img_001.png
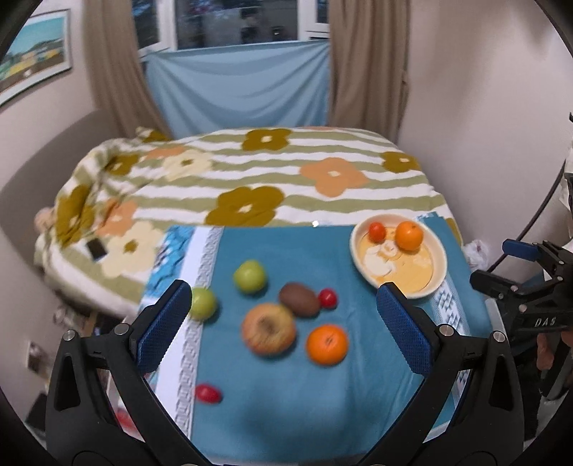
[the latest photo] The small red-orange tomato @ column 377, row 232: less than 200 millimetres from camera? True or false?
False
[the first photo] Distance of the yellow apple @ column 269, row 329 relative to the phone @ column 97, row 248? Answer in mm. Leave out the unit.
809
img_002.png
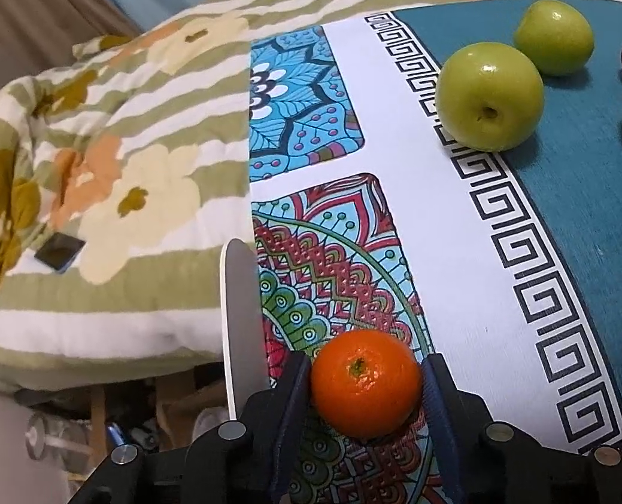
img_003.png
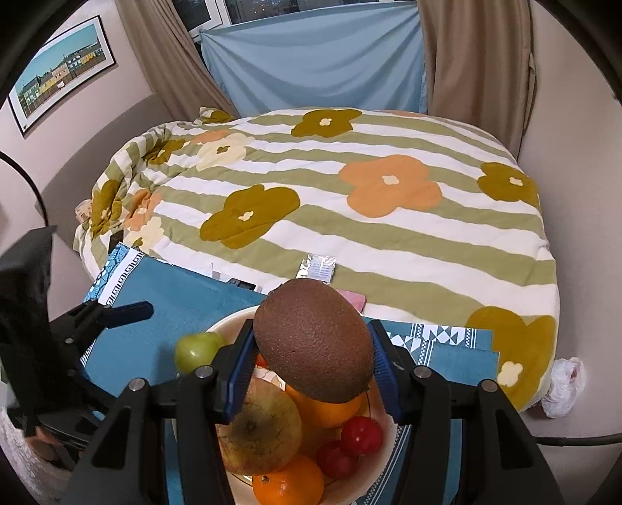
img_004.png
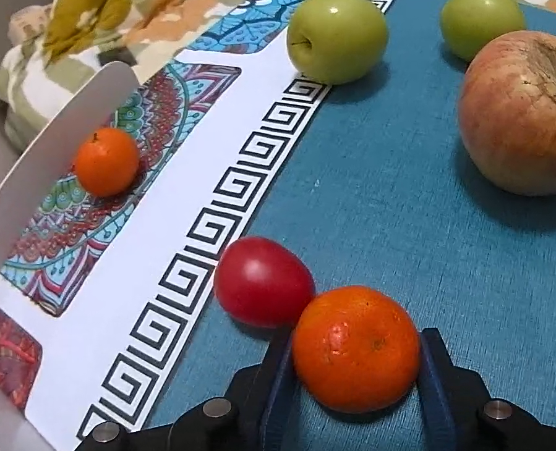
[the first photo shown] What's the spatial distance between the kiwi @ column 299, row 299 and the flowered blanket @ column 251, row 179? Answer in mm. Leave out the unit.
678
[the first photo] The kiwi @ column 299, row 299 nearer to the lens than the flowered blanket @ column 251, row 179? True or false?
True
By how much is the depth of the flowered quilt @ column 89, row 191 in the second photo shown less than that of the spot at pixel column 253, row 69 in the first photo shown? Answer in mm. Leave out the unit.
601
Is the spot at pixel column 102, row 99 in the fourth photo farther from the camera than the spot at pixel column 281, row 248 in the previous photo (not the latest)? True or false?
False
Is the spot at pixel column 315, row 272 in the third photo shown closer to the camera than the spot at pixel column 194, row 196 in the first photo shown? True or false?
True
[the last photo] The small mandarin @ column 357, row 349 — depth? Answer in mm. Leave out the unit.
91
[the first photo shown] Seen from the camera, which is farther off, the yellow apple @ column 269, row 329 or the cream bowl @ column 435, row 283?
cream bowl
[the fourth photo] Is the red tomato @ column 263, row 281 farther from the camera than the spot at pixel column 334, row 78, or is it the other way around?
spot at pixel column 334, row 78
